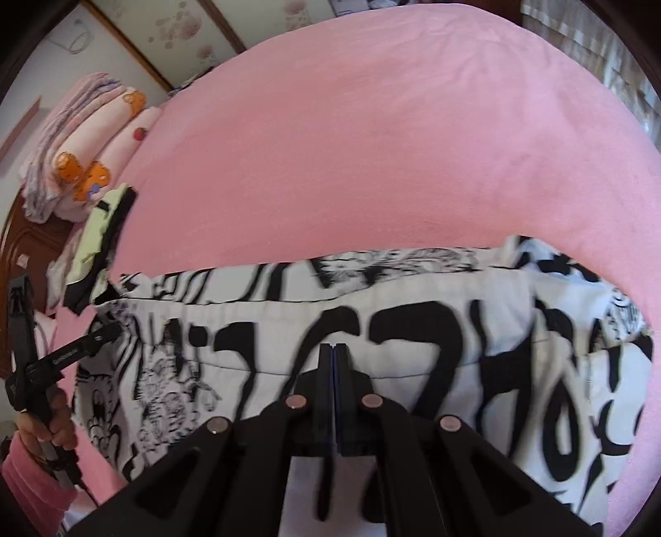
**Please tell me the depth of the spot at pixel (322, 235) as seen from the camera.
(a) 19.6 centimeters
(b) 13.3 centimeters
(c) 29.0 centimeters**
(a) 19.6 centimeters

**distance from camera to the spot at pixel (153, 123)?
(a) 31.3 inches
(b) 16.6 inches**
(a) 31.3 inches

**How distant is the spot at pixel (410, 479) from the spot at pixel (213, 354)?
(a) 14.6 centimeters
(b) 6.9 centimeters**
(a) 14.6 centimeters

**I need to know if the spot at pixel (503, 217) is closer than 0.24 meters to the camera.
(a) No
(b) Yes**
(b) Yes

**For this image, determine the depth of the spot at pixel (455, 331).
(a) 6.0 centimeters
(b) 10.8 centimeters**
(b) 10.8 centimeters

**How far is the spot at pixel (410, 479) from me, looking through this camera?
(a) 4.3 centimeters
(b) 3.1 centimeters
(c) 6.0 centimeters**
(a) 4.3 centimeters

